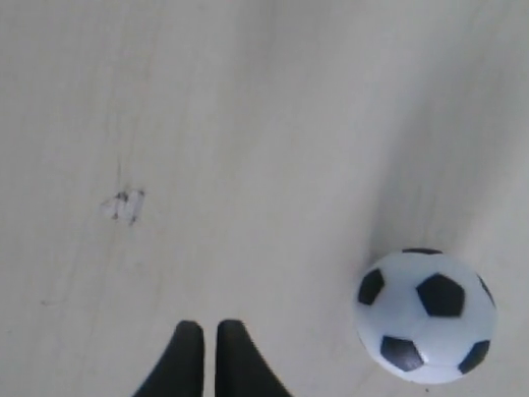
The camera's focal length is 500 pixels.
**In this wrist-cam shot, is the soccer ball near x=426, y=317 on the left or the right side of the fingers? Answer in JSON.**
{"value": "right"}

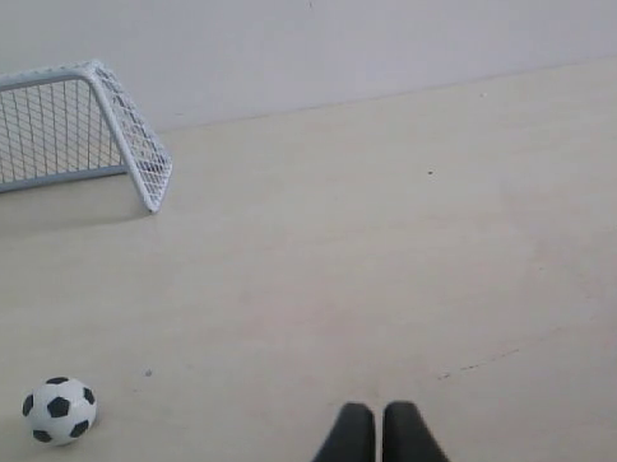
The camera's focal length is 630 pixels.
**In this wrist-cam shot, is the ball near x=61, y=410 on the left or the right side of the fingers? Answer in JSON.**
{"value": "left"}

